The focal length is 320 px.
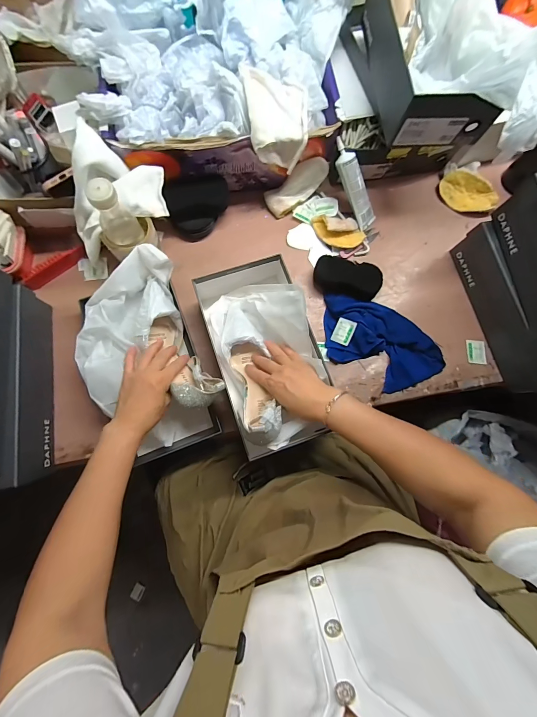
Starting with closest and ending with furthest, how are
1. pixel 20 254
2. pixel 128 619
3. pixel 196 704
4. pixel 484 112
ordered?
pixel 196 704 < pixel 484 112 < pixel 20 254 < pixel 128 619

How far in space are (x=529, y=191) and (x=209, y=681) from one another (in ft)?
2.21

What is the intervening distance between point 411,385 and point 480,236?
292 millimetres

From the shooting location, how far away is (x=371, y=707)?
7.66 inches

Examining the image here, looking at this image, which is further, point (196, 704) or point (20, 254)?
point (20, 254)

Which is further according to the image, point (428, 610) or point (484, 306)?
point (484, 306)

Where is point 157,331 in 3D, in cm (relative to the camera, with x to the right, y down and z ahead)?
(-19.4, -5.0, 54.1)

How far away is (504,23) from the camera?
41.6cm

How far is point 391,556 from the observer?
287mm

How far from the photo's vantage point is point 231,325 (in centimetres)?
53.9

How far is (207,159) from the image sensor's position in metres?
0.53

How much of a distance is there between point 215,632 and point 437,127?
0.69m

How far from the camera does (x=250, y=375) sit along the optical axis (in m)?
0.52

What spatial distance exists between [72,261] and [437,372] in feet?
2.36

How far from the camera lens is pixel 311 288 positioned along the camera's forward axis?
611mm

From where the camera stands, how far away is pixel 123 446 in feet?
1.35

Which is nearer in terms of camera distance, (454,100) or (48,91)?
(454,100)

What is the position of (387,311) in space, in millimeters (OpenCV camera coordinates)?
(222, -91, 595)

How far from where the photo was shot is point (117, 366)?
0.50m

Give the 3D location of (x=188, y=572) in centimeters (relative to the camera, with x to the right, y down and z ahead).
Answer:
(-12.1, 31.6, 49.4)

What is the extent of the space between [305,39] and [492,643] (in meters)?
0.81

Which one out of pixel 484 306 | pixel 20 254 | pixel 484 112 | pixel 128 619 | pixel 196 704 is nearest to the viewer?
pixel 196 704

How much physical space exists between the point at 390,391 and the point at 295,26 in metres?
0.68
